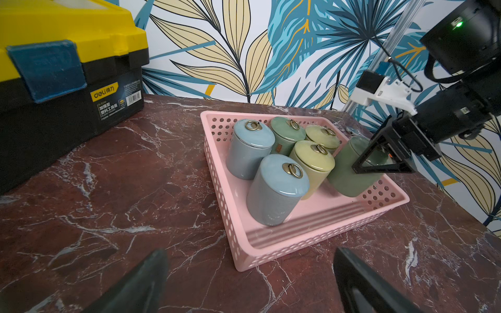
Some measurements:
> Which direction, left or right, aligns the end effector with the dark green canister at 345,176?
Going by the photo, right.
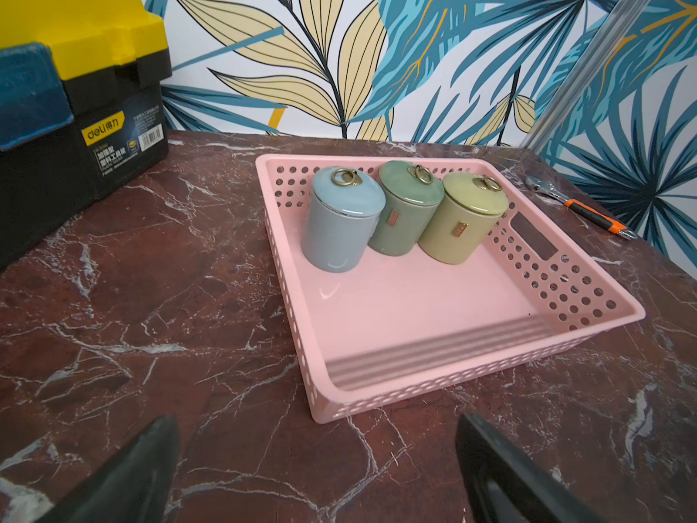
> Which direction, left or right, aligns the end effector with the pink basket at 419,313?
Going by the photo, right.
